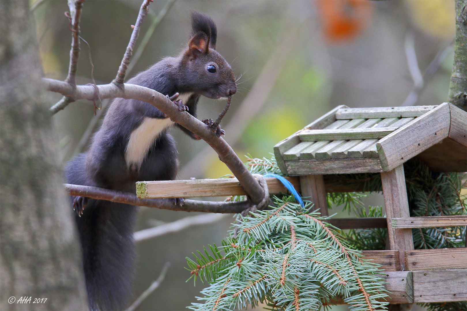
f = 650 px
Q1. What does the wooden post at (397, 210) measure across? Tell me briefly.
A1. A gripper closing on the wooden post at (397, 210) needs an opening of about 2.0 cm.

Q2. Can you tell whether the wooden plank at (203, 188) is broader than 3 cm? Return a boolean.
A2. false

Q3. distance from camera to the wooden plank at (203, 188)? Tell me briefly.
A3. The camera sees the wooden plank at (203, 188) at a depth of 60.1 cm.

